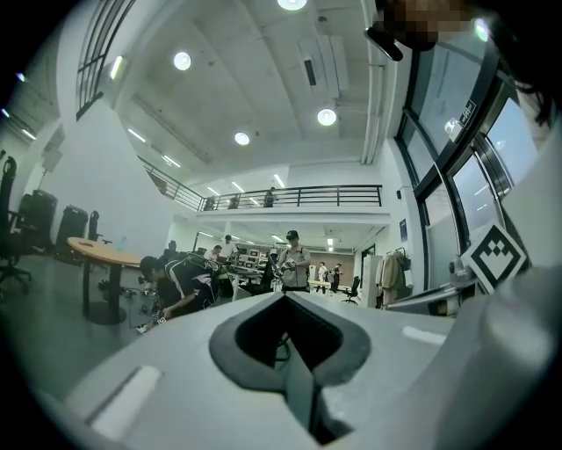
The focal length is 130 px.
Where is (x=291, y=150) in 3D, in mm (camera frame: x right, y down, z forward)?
(328, -2811, 4619)

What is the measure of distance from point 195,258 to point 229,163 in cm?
562.8

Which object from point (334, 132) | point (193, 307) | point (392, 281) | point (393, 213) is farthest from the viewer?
point (334, 132)

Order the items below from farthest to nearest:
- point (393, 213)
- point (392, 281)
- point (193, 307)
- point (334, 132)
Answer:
1. point (334, 132)
2. point (393, 213)
3. point (392, 281)
4. point (193, 307)

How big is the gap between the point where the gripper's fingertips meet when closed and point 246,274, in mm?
2321

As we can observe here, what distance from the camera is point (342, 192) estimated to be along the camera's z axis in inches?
145.99

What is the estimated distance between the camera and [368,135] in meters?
2.895

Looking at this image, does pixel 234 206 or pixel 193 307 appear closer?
pixel 193 307

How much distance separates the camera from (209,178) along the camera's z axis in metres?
5.792

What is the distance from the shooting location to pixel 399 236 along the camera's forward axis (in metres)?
2.333

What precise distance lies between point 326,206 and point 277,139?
10.542ft

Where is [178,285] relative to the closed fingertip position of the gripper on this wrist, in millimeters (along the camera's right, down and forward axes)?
(-881, 449, 775)

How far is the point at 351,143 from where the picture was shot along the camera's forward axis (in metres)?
3.944

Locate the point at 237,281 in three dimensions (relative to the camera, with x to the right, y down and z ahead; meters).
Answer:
(-0.768, 0.951, 2.067)

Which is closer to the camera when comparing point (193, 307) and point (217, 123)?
point (193, 307)

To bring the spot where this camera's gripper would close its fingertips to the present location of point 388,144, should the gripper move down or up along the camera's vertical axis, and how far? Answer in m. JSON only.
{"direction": "up", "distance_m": 2.075}

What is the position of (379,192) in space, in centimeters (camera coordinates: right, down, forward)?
(283.6, -94.9, 335.0)

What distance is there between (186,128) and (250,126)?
8.811 feet

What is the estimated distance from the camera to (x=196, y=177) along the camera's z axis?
241.41 inches

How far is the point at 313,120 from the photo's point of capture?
3610mm

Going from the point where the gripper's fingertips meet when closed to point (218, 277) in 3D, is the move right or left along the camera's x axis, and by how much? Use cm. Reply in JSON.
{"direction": "left", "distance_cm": 65.3}

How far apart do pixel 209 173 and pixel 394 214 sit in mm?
7420

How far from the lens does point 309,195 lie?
13.315 ft

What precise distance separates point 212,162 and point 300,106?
4.774 meters

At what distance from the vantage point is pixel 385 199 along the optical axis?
10.052 ft

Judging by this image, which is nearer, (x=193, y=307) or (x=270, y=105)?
(x=193, y=307)

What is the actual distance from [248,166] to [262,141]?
3.923ft
